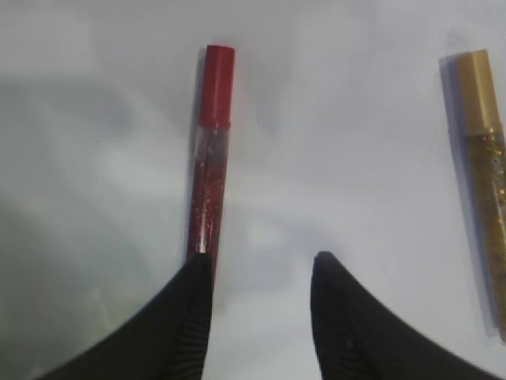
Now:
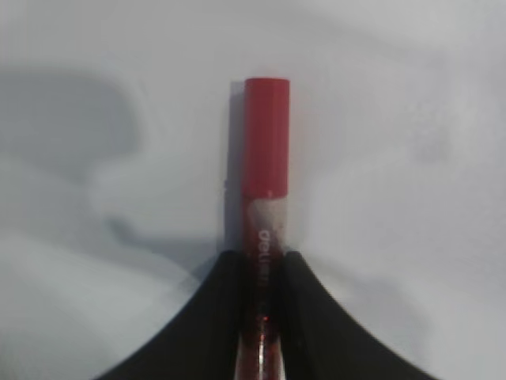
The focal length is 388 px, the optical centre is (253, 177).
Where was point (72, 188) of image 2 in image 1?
[108, 135]
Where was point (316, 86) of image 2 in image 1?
[266, 56]
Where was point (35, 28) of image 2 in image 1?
[79, 29]
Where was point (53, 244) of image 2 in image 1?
[98, 173]
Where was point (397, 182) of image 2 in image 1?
[327, 120]
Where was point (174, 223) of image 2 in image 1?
[177, 156]
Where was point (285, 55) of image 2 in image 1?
[244, 35]
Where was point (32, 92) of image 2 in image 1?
[79, 71]
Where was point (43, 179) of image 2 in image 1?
[89, 130]
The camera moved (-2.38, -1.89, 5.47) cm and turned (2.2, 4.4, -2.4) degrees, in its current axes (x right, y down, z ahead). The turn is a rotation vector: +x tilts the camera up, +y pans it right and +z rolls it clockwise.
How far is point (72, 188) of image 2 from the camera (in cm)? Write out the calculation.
In image 1: (108, 135)
Lens distortion: small
Without the rotation = (108, 135) rotated by (-2.2, -4.4, 2.4) degrees = (75, 142)
Disparity in y = 142 - 188 = -46 px
Pixels from centre = 142 - 177 = -35 px
Depth = (focal length * move down - pixels from centre * move ahead) / disparity = (388 * (-1.89) - (-35) * 5.47) / (-46) = (-733.32 - (-191.45)) / (-46) = -541.87 / (-46) = 11.8 cm
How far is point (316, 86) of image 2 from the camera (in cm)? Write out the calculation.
In image 1: (266, 56)
Lens distortion: small
Without the rotation = (266, 56) rotated by (-2.2, -4.4, 2.4) degrees = (241, 72)
Disparity in x = 241 - 316 = -75 px
Pixels from centre = 241 - 253 = -12 px
Depth = (focal length * move right - pixels from centre * move ahead) / disparity = (388 * (-2.38) - (-12) * 5.47) / (-75) = (-923.44 - (-65.64)) / (-75) = -857.8 / (-75) = 11.4 cm
